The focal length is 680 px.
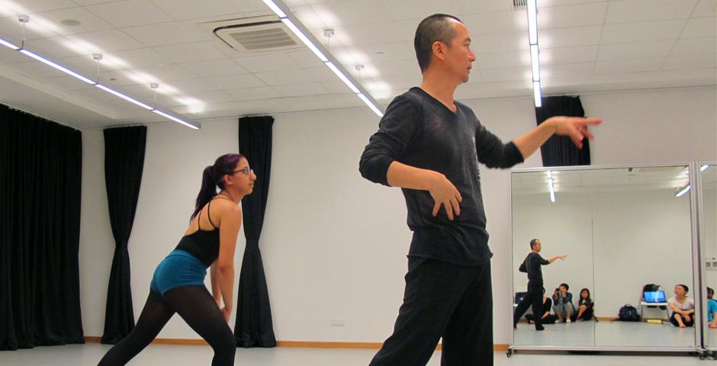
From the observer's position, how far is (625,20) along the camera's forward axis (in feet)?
21.0

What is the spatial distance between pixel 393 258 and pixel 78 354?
4.15 m

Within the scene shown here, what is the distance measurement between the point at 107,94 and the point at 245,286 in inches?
125

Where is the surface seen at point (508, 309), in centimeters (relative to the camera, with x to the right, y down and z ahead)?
(187, 158, 852)

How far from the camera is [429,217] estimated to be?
1.66 m

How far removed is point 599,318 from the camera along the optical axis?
25.8ft

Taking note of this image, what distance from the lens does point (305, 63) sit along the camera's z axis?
7680 mm

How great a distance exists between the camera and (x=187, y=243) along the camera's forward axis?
10.6 ft

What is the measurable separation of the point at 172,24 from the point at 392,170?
550cm

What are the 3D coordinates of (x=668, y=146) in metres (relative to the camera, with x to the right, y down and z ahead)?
(3.79, -0.45, 8.34)

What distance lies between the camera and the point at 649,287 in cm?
784

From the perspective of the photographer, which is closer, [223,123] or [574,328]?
[574,328]

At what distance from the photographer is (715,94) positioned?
8305 millimetres

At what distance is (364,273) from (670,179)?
3.99 m

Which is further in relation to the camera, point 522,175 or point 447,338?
point 522,175

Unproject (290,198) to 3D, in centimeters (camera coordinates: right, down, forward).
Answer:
(-96, 22, 965)

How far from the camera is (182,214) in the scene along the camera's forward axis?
10.1 metres

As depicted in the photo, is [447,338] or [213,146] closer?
[447,338]

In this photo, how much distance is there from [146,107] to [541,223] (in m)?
4.97

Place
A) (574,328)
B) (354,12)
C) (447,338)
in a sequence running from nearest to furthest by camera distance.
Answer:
1. (447,338)
2. (354,12)
3. (574,328)

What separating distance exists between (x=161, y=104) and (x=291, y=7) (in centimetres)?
427

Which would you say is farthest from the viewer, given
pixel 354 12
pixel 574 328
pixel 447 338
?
pixel 574 328

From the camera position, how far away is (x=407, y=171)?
5.06 feet
